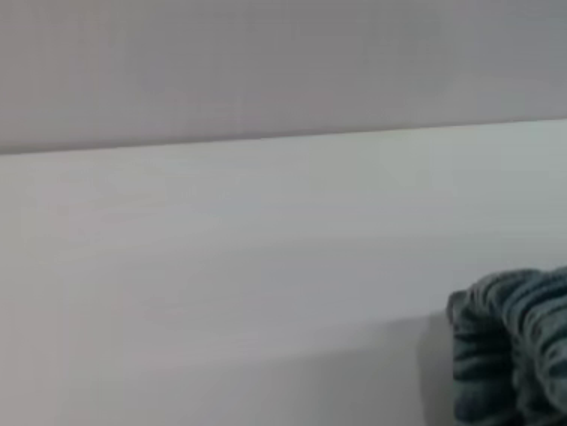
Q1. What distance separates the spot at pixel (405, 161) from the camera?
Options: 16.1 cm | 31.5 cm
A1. 31.5 cm

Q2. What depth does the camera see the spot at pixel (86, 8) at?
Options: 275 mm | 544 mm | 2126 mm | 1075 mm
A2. 275 mm

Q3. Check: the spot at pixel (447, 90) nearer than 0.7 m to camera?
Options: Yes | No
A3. Yes

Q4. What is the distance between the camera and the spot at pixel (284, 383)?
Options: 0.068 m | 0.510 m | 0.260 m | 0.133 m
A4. 0.260 m

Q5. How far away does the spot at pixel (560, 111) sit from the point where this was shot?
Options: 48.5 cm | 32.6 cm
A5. 32.6 cm

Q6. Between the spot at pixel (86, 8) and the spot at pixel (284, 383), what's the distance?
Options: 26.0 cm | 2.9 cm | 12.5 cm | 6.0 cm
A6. 12.5 cm

